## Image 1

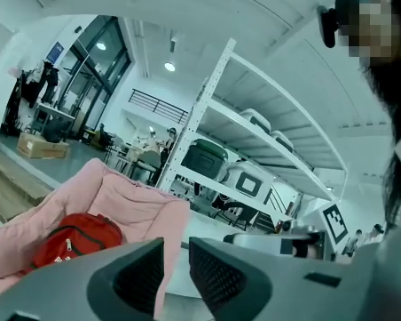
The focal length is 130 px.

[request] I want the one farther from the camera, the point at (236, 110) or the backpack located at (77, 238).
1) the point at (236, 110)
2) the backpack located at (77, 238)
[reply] 1
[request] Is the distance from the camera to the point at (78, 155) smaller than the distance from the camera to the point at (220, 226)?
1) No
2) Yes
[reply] 1
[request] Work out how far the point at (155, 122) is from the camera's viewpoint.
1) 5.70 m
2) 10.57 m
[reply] 1
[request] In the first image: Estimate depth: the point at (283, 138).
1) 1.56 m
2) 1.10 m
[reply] 2
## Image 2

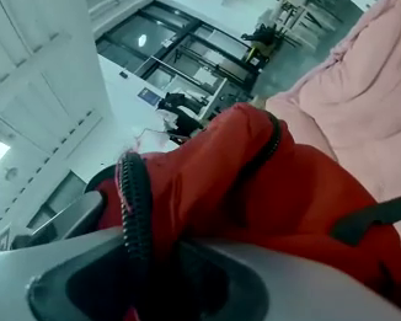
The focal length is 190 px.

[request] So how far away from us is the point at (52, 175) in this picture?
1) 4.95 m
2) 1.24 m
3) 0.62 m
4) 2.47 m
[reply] 4
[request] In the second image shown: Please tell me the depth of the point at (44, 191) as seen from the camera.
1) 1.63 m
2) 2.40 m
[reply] 2
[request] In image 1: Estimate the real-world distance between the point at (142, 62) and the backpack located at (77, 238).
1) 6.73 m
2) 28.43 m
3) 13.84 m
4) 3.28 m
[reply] 1
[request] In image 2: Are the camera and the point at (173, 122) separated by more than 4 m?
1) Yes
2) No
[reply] 2
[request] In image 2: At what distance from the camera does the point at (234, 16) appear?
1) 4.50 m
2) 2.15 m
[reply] 1
